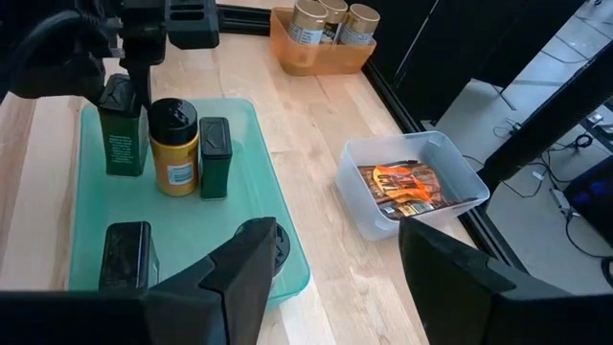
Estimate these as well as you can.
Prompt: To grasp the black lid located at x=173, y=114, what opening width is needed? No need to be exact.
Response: 0.04 m.

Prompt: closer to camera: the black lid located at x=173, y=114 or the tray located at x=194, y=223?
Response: The black lid.

